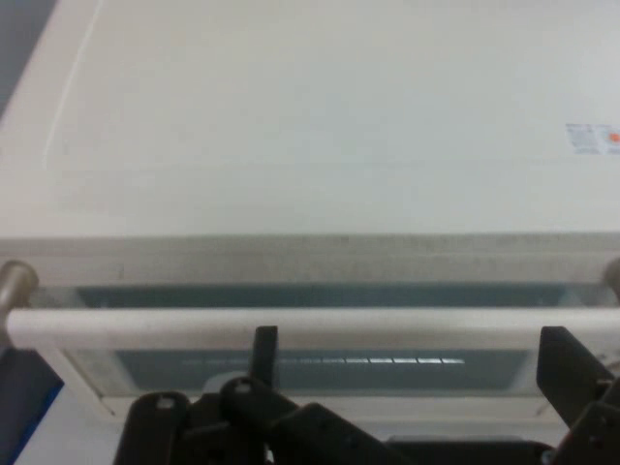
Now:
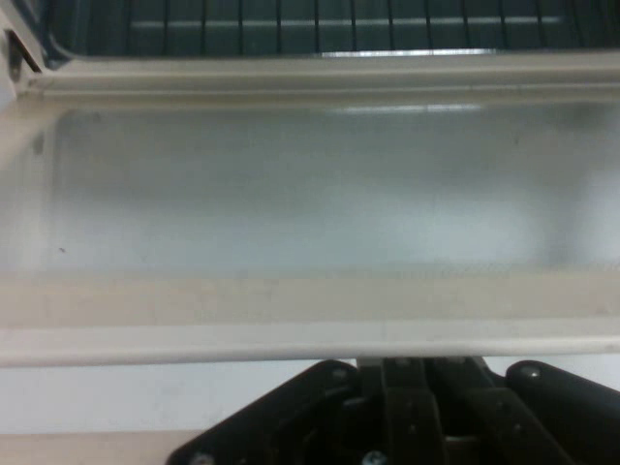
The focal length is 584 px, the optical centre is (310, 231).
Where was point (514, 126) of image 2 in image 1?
[437, 433]
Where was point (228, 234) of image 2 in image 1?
out of view
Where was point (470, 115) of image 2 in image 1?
[406, 423]
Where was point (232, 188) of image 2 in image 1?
out of view
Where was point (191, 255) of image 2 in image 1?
out of view
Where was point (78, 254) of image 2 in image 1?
out of view
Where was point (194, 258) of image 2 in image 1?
out of view
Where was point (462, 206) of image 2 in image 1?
out of view
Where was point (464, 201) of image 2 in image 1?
out of view
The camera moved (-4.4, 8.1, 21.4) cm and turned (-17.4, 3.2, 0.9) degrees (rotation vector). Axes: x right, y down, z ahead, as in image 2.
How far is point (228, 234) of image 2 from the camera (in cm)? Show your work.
Match in image 1: out of view, so can't triangulate
Depth ≈ 35.9 cm
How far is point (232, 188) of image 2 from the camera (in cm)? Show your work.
Match in image 1: out of view, so can't triangulate
Depth ≈ 36.9 cm
